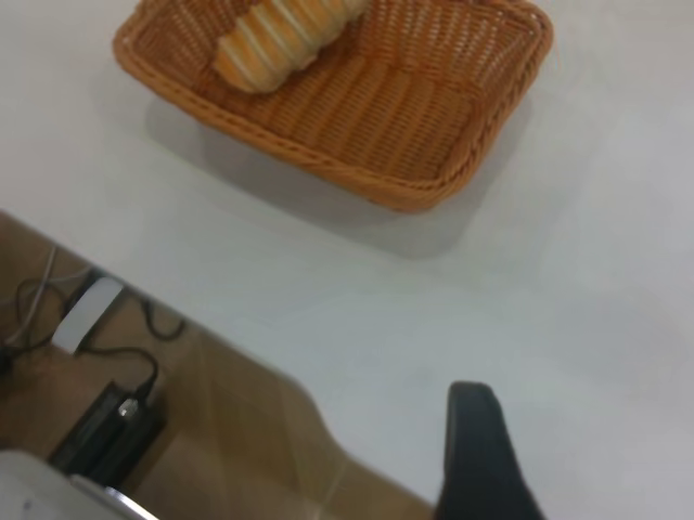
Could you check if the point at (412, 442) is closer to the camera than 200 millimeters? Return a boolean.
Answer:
False
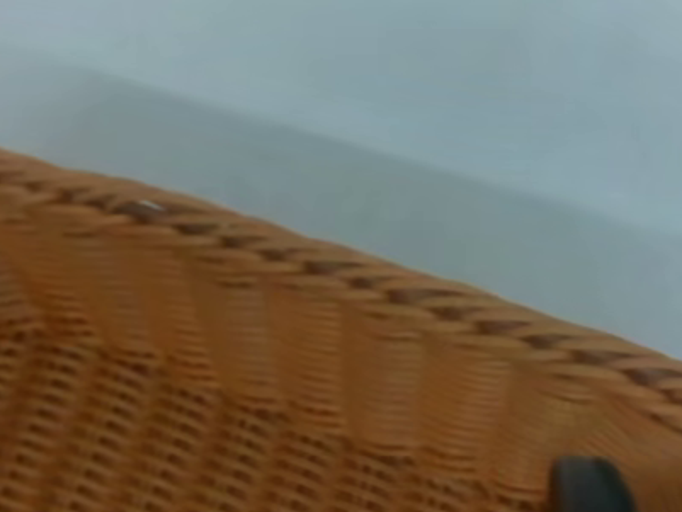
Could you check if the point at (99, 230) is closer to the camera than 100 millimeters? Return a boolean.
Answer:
False
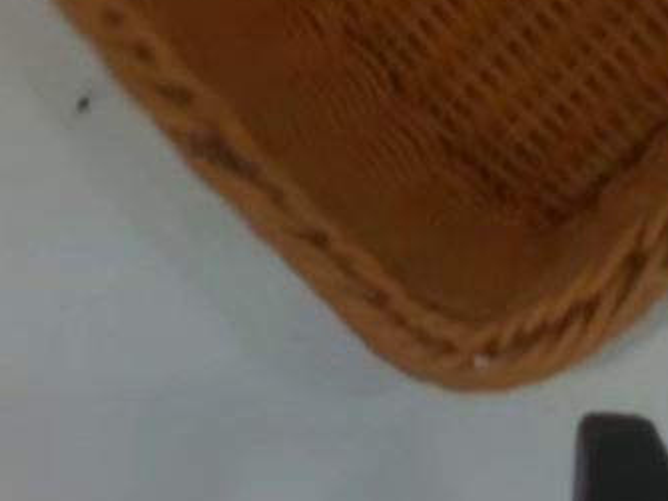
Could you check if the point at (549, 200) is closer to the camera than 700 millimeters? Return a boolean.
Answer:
True
